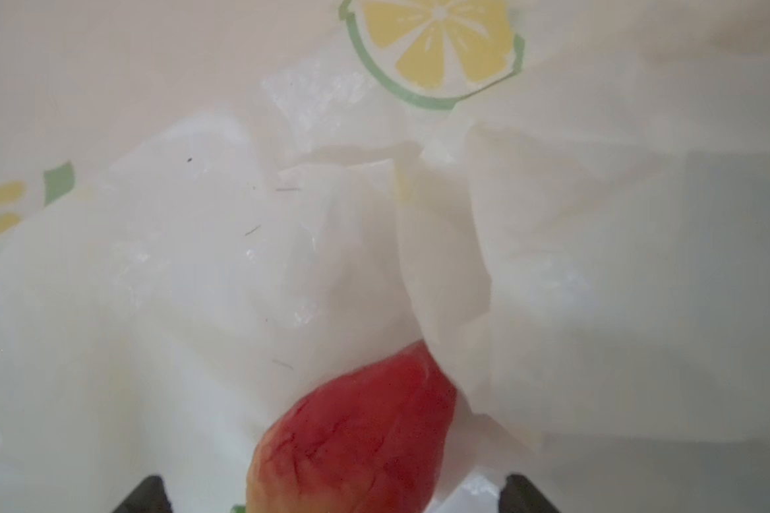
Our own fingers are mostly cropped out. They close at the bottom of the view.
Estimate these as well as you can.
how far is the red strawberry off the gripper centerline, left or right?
Approximately 0.6 centimeters right.
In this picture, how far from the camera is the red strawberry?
Maybe 11.4 centimeters.
